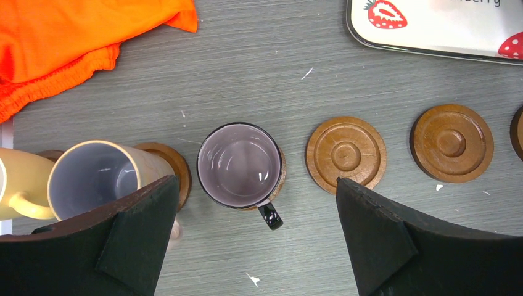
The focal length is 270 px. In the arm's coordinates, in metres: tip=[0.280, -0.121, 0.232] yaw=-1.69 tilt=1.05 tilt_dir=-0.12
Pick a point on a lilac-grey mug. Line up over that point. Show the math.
Lilac-grey mug: pixel (238, 163)
Where the gripper would land: (257, 191)
Offset right in the picture ≈ -0.025 m
Offset up in the picture ≈ 0.036 m
Picture right, in the arm's axes = (cos(yaw), sin(yaw)) = (cos(-1.69), sin(-1.69)) = (-0.119, -0.993)
Picture up, in the arm's axes = (-sin(yaw), cos(yaw)) = (0.993, -0.119)
Move = offset right × picture right + offset up × picture up = -0.025 × (-0.119, -0.993) + 0.036 × (0.993, -0.119) = (0.039, 0.021) m
Target = tip + move = (0.280, -0.121) + (0.039, 0.021) = (0.319, -0.100) m
Length of the move = √(0.039² + 0.021²) = 0.044 m
Lined up to begin with (within 0.02 m)? 0.044 ≥ 0.02, so no
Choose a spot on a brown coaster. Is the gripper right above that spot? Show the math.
Brown coaster: pixel (345, 146)
Where the gripper would land: (257, 191)
Offset right in the picture ≈ 0.120 m
Offset up in the picture ≈ 0.061 m
Picture right, in the arm's axes = (cos(yaw), sin(yaw)) = (cos(-1.69), sin(-1.69)) = (-0.119, -0.993)
Picture up, in the arm's axes = (-sin(yaw), cos(yaw)) = (0.993, -0.119)
Move = offset right × picture right + offset up × picture up = 0.120 × (-0.119, -0.993) + 0.061 × (0.993, -0.119) = (0.046, -0.126) m
Target = tip + move = (0.280, -0.121) + (0.046, -0.126) = (0.326, -0.247) m
Length of the move = √(0.046² + (-0.126)²) = 0.134 m
Lined up (within 0.02 m)? 0.134 ≥ 0.02, so no
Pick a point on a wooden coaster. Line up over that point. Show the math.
Wooden coaster: pixel (164, 149)
Where the gripper would land: (257, 191)
Offset right in the picture ≈ -0.127 m
Offset up in the picture ≈ 0.054 m
Picture right, in the arm's axes = (cos(yaw), sin(yaw)) = (cos(-1.69), sin(-1.69)) = (-0.119, -0.993)
Picture up, in the arm's axes = (-sin(yaw), cos(yaw)) = (0.993, -0.119)
Move = offset right × picture right + offset up × picture up = -0.127 × (-0.119, -0.993) + 0.054 × (0.993, -0.119) = (0.069, 0.120) m
Target = tip + move = (0.280, -0.121) + (0.069, 0.120) = (0.349, -0.001) m
Length of the move = √(0.069² + 0.120²) = 0.138 m
Lined up to begin with (within 0.02 m)? 0.138 ≥ 0.02, so no
